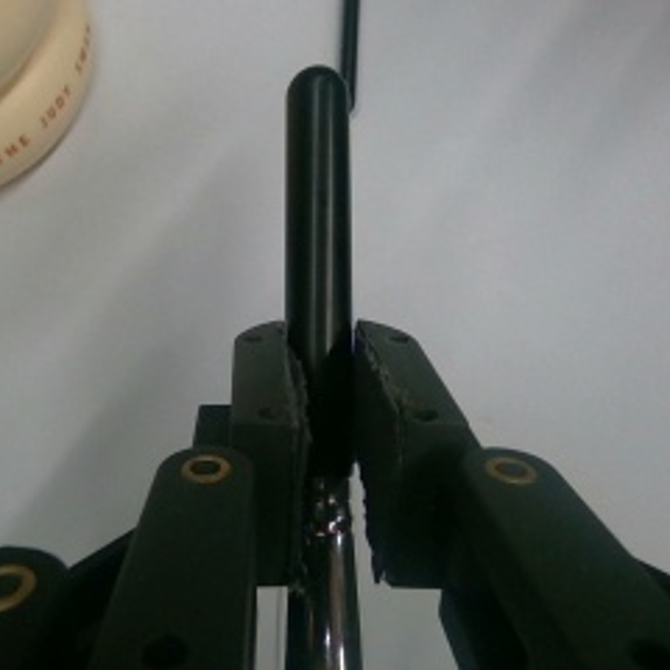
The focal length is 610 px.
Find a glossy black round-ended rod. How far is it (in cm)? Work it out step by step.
Pixel: (319, 104)
Edges: (315, 68), (320, 475)
Apparent size = sqrt((320 - 315)^2 + (475 - 68)^2) = 407 px
Physical size ≈ 6.1 cm
Depth = focal length * physical size / apparent size = 610 * 6.1 / 407 = 9.1 cm
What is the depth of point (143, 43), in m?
0.21
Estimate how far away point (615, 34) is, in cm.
21.1
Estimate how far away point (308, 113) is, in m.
0.09
